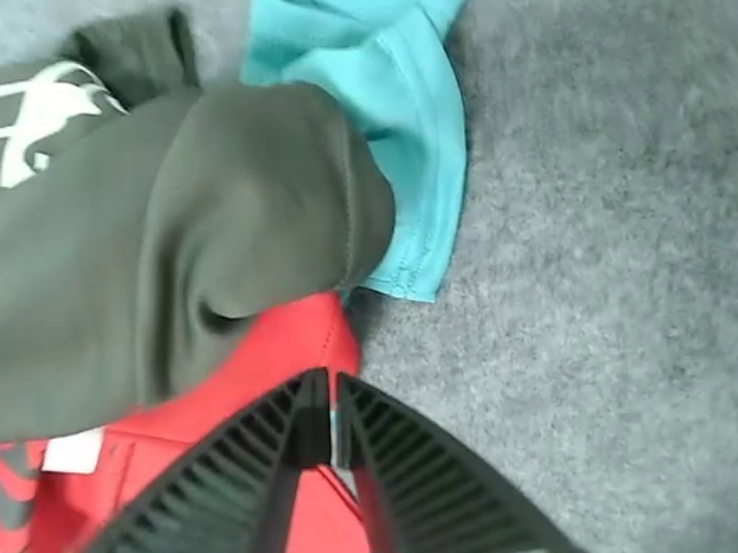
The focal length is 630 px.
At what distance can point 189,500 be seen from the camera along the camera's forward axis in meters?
0.091

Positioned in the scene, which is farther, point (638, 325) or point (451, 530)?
point (638, 325)

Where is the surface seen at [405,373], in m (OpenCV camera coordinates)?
(0.015, 0.041, 0.265)

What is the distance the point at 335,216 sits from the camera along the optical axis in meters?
0.188

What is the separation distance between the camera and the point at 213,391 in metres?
0.207

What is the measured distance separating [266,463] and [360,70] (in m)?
0.154

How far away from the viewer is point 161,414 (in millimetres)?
205

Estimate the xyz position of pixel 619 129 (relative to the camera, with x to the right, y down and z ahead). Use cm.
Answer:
(9.4, -5.5, 23.8)

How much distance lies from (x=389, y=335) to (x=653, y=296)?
0.105 metres

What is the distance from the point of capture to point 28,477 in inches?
8.24

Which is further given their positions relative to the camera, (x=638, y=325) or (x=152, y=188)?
(x=638, y=325)

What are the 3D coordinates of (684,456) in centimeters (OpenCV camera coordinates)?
(12.5, 7.1, 25.0)

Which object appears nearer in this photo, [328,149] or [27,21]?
[328,149]

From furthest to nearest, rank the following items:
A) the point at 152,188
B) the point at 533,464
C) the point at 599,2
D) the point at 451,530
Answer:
the point at 533,464, the point at 599,2, the point at 152,188, the point at 451,530

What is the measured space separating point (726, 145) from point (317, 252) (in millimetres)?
160

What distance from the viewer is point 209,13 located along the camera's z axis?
258 mm

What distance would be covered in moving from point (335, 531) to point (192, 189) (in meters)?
0.173

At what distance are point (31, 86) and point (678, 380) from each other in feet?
0.904

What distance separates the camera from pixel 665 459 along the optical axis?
25.2 centimetres

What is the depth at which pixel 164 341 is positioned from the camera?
0.621 ft

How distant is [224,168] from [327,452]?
89 mm

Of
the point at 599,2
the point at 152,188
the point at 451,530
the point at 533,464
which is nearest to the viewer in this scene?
the point at 451,530

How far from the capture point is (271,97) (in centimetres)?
19.5
